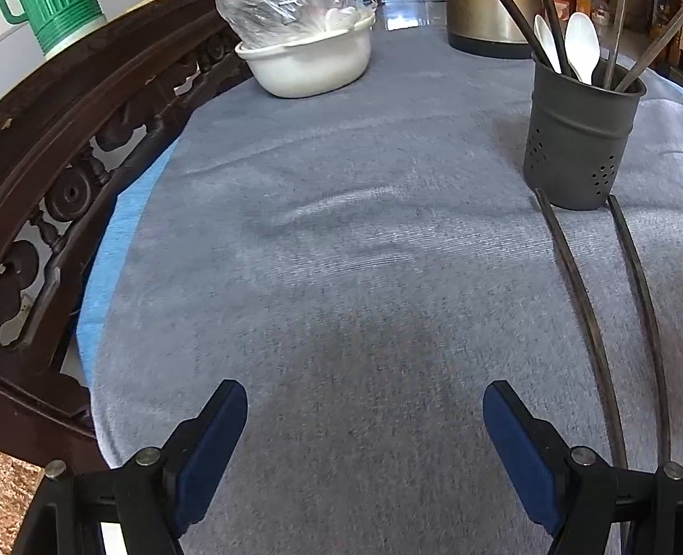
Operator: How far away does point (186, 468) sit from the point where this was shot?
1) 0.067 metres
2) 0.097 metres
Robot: 1
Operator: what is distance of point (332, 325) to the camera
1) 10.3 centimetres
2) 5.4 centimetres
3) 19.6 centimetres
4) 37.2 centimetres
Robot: 3
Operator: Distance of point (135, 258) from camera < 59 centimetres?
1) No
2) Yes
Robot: 2
